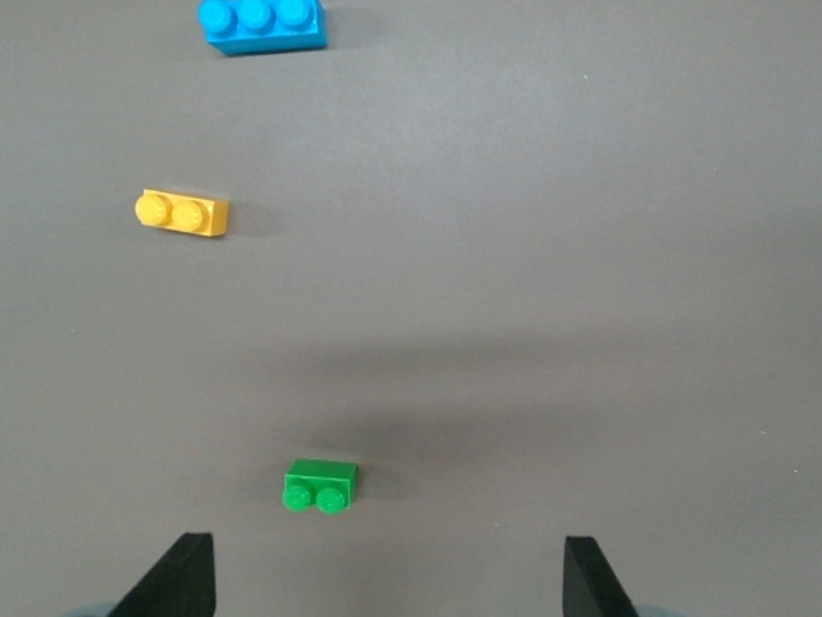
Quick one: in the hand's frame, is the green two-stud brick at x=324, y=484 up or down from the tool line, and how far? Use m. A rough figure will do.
down 0.12

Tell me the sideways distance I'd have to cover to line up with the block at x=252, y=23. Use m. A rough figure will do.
left 0.13

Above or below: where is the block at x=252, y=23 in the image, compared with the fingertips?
above

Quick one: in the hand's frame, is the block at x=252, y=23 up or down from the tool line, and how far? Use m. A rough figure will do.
up 0.27

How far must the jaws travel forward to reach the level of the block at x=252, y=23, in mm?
331

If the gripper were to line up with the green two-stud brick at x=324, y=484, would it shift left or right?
left

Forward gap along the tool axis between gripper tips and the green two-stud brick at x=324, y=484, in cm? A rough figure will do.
38

